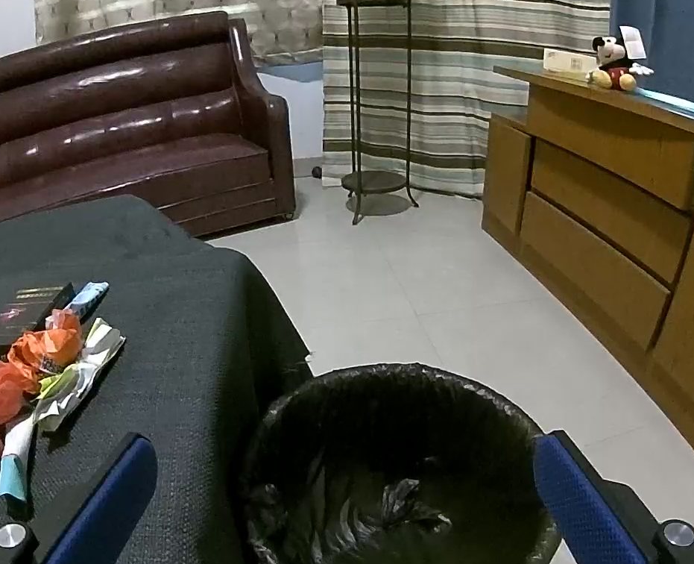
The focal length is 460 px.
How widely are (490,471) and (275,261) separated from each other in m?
1.354

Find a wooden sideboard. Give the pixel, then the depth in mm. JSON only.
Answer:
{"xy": [666, 245], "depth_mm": 836}

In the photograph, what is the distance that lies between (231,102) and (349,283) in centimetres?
113.3

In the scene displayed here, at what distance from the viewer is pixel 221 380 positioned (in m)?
0.257

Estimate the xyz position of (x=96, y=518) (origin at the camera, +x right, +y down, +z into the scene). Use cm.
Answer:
(-4.6, 4.3, 6.8)

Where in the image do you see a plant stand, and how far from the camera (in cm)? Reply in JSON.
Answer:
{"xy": [376, 104], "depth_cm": 200.1}

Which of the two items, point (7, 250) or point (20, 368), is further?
point (7, 250)

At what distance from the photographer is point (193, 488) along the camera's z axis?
18.9 cm

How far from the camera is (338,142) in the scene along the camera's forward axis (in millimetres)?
2226

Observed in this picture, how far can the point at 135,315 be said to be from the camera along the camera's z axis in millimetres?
302

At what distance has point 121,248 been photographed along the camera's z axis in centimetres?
46.4

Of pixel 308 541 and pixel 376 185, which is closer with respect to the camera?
pixel 308 541

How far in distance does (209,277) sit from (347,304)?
104.0 centimetres

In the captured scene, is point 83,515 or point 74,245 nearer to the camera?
point 83,515

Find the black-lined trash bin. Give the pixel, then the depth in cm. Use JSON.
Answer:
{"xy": [398, 492], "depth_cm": 41.1}

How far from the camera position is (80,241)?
48.1 cm

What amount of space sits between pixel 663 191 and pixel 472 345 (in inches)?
24.82

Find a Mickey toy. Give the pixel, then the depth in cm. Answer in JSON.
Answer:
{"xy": [614, 63], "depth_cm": 105.3}

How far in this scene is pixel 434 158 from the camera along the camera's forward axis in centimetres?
204.3

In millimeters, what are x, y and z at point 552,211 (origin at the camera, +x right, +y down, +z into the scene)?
(614, -217, 1277)

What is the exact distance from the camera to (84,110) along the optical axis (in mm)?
1816
